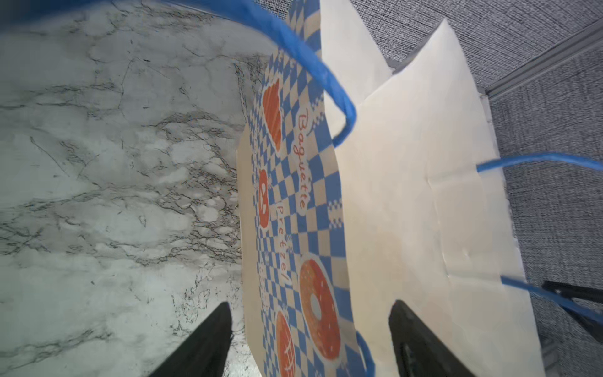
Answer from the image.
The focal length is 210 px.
- The point at (133, 186) vs the point at (370, 295), which is nearer the lens?
- The point at (370, 295)
- Depth estimate for the point at (528, 79), please. A rough figure will do.
- 64 cm
- What is the depth value of the point at (213, 290)? A rough figure will do.
- 30 cm
- How far apart, point to point, are the point at (542, 106) and the point at (370, 295)? A rough figure will do.
- 80 cm
